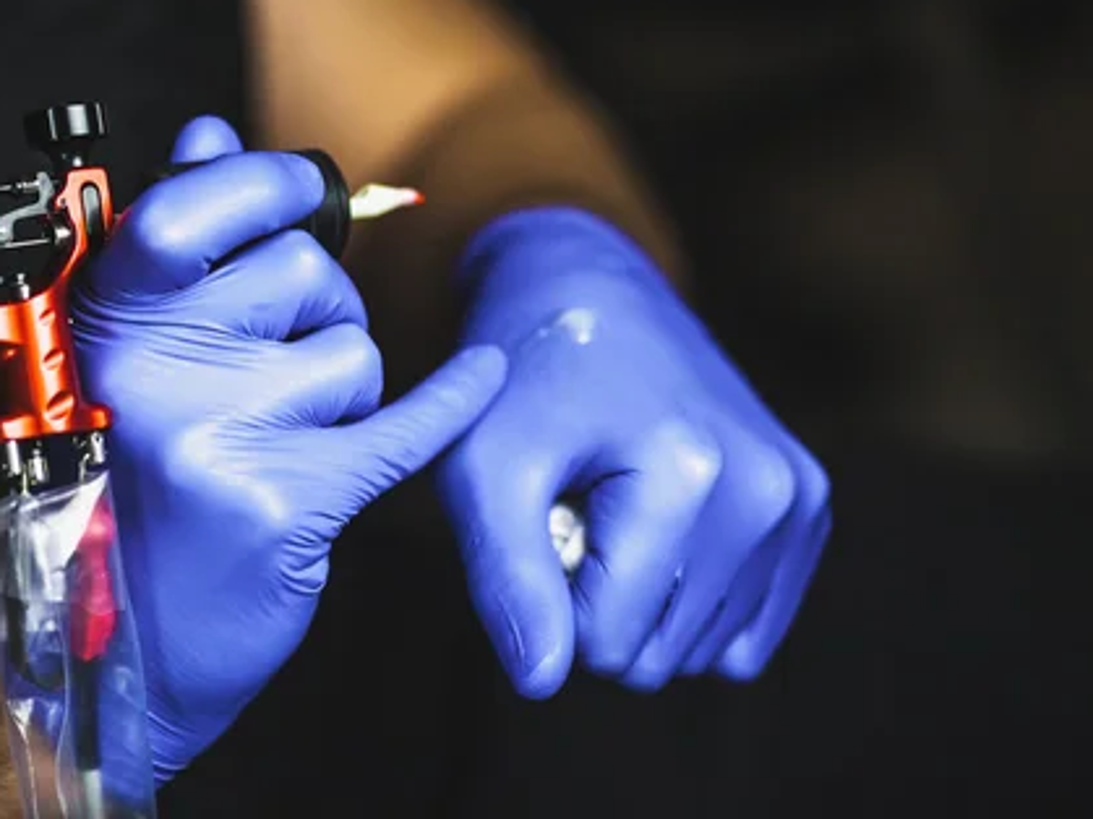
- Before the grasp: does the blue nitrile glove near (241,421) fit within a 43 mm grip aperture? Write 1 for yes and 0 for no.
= 0
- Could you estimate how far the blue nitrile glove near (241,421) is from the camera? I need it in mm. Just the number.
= 650
